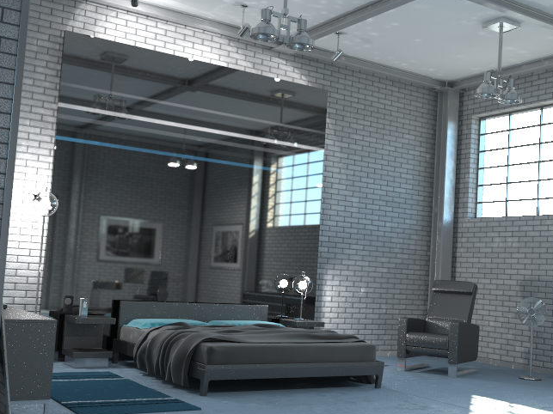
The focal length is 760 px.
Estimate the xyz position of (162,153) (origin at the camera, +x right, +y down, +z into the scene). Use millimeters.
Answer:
(-1286, -611, 8808)

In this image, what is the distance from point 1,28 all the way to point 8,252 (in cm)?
474

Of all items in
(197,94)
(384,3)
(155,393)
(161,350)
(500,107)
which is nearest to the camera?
(155,393)

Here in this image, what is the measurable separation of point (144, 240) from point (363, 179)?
3.31m

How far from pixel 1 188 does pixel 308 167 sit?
6.36 m

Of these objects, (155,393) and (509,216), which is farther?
(509,216)

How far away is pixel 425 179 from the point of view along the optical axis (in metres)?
11.0

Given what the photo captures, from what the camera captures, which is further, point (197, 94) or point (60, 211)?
point (197, 94)

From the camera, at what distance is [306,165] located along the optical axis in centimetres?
980

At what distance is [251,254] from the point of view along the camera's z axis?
9.34 meters

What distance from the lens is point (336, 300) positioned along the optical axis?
33.2 feet

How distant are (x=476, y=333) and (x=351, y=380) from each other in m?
2.03

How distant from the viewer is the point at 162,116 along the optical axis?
882 centimetres

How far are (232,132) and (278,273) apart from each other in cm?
183

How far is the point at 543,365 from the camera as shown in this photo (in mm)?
9354

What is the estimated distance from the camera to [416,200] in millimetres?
10930

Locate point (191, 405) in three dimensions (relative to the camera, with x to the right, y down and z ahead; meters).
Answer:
(-0.64, 1.51, 5.83)

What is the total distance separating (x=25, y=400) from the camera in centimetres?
476

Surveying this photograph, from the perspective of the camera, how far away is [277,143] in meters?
9.59

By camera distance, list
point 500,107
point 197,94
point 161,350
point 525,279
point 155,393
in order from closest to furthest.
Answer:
point 155,393
point 161,350
point 197,94
point 525,279
point 500,107

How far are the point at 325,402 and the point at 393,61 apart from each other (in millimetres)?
5413

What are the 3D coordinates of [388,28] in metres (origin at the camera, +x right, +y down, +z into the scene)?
(1.32, -2.10, 8.93)

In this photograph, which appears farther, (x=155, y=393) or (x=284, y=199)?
(x=284, y=199)
